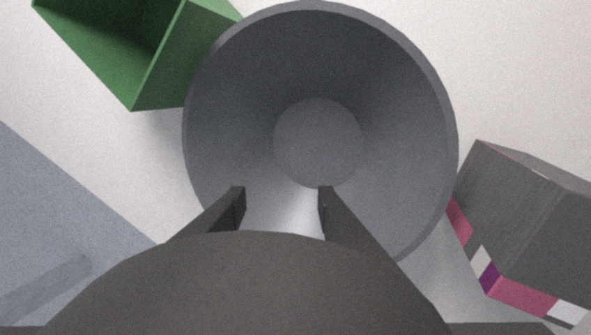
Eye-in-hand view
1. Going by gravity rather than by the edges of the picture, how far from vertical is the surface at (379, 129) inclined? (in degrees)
43°
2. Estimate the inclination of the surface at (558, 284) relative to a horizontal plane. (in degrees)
0°
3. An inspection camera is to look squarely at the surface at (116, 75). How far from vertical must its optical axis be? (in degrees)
90°
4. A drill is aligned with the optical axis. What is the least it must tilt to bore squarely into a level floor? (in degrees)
26°
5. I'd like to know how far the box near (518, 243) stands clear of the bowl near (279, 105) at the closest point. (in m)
0.016 meters
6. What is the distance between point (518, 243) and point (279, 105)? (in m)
0.161 meters
